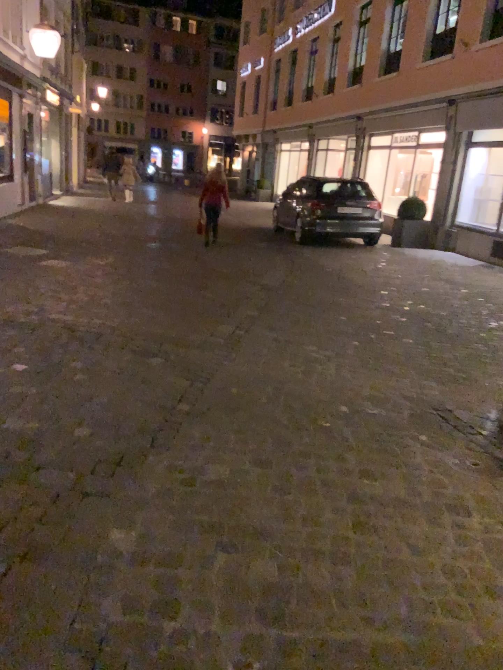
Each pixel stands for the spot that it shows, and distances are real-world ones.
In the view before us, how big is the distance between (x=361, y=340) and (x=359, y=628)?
322cm

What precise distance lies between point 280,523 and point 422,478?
30.6 inches

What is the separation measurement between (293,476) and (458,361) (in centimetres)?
238

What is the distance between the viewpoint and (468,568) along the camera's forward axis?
2.03 metres

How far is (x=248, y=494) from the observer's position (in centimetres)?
243

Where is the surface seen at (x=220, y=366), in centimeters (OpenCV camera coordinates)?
(-22, 28, 398)

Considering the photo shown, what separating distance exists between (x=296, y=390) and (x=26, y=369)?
1731mm

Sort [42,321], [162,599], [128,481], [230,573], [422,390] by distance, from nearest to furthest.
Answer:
[162,599] < [230,573] < [128,481] < [422,390] < [42,321]

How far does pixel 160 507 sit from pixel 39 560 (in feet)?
1.70

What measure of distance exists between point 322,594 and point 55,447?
1473mm

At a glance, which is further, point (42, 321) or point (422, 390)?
point (42, 321)

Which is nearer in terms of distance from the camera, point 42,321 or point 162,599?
point 162,599

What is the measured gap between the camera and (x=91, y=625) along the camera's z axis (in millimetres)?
1694

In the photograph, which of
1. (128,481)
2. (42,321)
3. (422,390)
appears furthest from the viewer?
(42,321)

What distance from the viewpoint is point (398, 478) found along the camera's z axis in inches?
102

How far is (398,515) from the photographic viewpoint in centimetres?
231

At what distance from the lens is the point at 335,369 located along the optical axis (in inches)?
159

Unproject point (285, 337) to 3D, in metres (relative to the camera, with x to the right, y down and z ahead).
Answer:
(0.30, 0.09, 4.75)

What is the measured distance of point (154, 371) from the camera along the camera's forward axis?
3773 mm

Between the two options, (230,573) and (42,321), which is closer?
(230,573)

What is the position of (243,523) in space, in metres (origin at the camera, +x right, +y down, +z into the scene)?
(-0.03, 0.78, 2.23)

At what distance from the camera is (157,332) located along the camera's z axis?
15.3 feet

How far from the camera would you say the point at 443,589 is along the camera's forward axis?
1.91m
